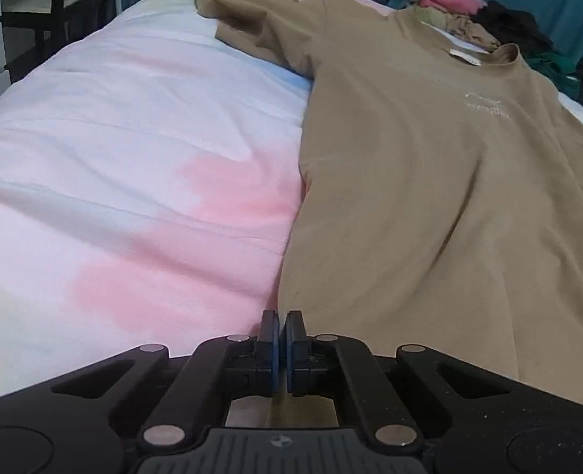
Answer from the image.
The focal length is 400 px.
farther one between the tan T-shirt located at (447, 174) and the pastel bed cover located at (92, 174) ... the tan T-shirt
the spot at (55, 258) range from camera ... 18.0 cm
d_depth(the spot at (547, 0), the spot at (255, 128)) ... 92.1 cm
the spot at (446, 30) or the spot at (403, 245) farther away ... the spot at (446, 30)
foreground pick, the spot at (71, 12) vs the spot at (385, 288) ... the spot at (385, 288)
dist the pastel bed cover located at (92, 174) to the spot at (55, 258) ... 6.3 cm
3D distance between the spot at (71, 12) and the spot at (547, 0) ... 190.5 cm
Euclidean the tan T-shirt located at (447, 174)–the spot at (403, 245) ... 9.9 cm
